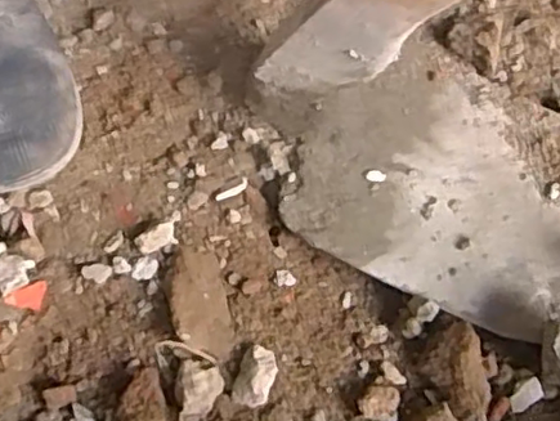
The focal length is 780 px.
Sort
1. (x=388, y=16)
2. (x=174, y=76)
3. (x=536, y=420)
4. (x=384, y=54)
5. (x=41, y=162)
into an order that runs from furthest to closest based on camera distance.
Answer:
(x=174, y=76)
(x=41, y=162)
(x=536, y=420)
(x=384, y=54)
(x=388, y=16)

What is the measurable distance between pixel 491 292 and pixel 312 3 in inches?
8.47

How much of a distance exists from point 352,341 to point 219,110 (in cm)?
18.1

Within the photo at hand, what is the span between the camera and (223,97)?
1.766 ft

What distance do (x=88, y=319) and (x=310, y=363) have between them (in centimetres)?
14.3

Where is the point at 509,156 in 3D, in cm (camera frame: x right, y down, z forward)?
(15.7, -3.7, 52.4)

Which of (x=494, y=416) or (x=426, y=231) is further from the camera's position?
(x=426, y=231)

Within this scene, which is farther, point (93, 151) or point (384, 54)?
point (93, 151)

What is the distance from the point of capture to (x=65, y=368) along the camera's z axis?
507mm

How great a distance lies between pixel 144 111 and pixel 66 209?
82 millimetres

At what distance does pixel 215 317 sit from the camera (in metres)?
0.49

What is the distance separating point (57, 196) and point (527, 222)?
30.8 cm

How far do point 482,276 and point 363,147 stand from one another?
0.374ft

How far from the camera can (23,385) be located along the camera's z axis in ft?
1.64

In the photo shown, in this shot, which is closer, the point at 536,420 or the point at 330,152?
the point at 536,420

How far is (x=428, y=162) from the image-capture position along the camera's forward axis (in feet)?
1.72

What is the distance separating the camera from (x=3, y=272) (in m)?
0.50

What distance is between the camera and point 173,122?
21.15 inches

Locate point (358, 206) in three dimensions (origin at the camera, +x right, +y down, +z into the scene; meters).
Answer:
(0.052, -0.003, 0.508)

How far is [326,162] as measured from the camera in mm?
507

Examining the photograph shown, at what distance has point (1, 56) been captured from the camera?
0.50 m

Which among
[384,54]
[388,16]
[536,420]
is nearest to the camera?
[388,16]

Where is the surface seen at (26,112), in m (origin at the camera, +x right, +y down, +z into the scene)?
(-0.156, -0.061, 0.500)
